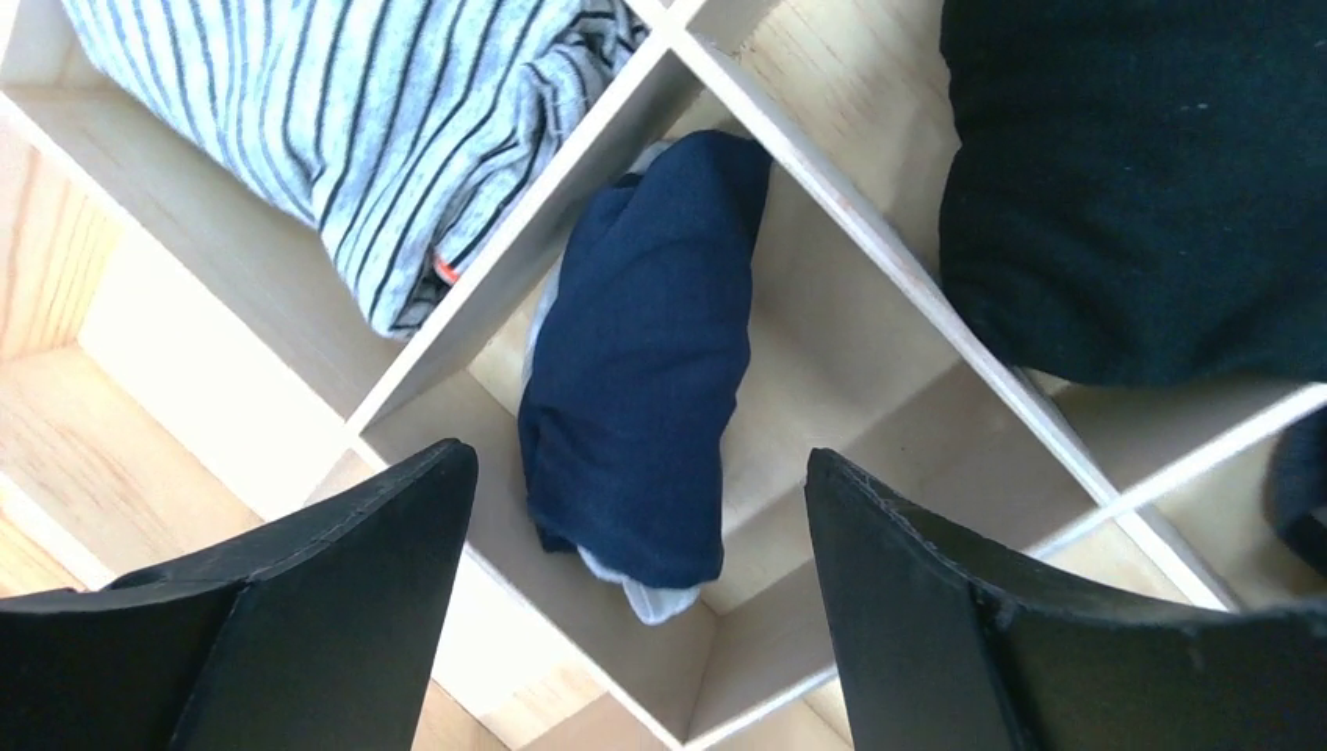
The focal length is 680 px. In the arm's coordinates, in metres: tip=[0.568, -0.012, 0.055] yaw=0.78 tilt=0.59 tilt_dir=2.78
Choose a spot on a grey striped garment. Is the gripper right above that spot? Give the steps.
Grey striped garment: pixel (388, 110)
Spot straight below the gripper: (636, 461)
Offset right in the image ≈ -0.045 m
Offset up in the image ≈ 0.073 m
Image right, in the arm's axes = (cos(yaw), sin(yaw)) = (cos(0.78), sin(0.78)) = (0.711, 0.703)
Image up, in the arm's axes = (-sin(yaw), cos(yaw)) = (-0.703, 0.711)
Move = offset right × image right + offset up × image up = -0.045 × (0.711, 0.703) + 0.073 × (-0.703, 0.711) = (-0.083, 0.020) m
New position = tip + move = (0.568, -0.012) + (-0.083, 0.020) = (0.485, 0.008) m
Distance to move = √((-0.083)² + 0.020²) = 0.085 m
Lined up (within 0.02 m)? 0.085 ≥ 0.02, so no
